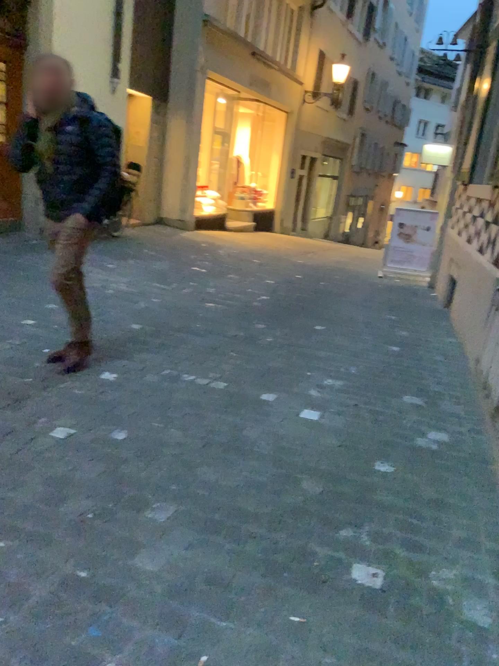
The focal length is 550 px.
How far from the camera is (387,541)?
198cm

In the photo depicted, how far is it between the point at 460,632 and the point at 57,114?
9.53 ft

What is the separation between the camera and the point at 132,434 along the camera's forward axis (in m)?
2.58

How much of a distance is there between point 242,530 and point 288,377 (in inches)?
62.0

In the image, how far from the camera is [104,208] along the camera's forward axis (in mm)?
3109

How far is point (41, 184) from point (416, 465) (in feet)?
7.99

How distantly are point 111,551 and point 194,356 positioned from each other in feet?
6.35

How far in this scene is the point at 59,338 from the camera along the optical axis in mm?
3715

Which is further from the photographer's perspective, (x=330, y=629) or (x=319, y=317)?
(x=319, y=317)

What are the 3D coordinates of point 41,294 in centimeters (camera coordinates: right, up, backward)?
(-175, 27, -466)

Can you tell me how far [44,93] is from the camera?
2.89 metres

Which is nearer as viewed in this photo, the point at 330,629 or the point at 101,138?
the point at 330,629

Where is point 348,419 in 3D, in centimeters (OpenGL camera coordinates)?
(53, -50, -296)

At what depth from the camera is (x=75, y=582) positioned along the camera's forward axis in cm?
166

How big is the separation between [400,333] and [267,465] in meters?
2.71

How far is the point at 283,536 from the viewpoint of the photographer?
196 centimetres

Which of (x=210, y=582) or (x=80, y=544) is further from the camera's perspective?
(x=80, y=544)

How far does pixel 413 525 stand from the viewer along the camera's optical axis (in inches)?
82.2

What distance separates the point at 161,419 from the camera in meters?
2.76

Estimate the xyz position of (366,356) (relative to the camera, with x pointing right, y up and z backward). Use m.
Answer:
(0.85, -0.22, -4.01)

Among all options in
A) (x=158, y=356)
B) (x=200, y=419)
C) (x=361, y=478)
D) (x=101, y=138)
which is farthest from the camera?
(x=158, y=356)

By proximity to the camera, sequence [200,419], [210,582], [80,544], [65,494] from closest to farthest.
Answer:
[210,582], [80,544], [65,494], [200,419]

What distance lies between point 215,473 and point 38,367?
147cm
